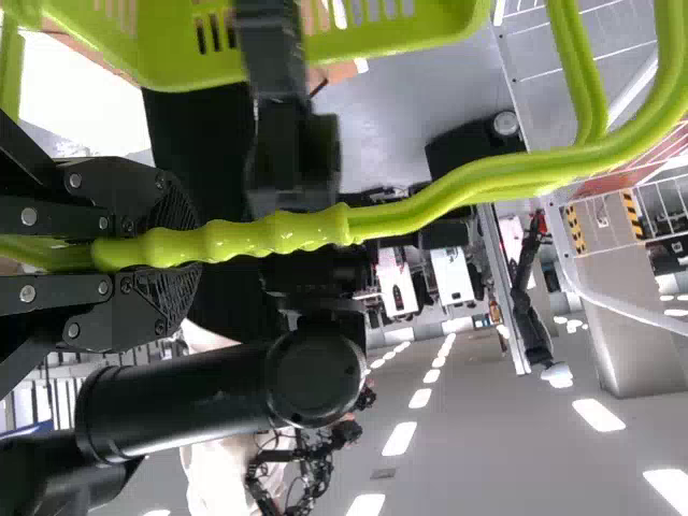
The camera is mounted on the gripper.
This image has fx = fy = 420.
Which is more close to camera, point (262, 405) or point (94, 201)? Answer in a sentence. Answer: Of point (94, 201) and point (262, 405), the one nearer the lens is point (94, 201).
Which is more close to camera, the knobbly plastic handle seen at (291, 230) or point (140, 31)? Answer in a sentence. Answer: Of point (140, 31) and the knobbly plastic handle seen at (291, 230), the one nearer the lens is the knobbly plastic handle seen at (291, 230).
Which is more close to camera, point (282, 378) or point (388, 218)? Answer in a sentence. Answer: Of point (388, 218) and point (282, 378), the one nearer the lens is point (388, 218).
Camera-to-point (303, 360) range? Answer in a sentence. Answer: In this image, the depth of point (303, 360) is roughly 13.3 in.
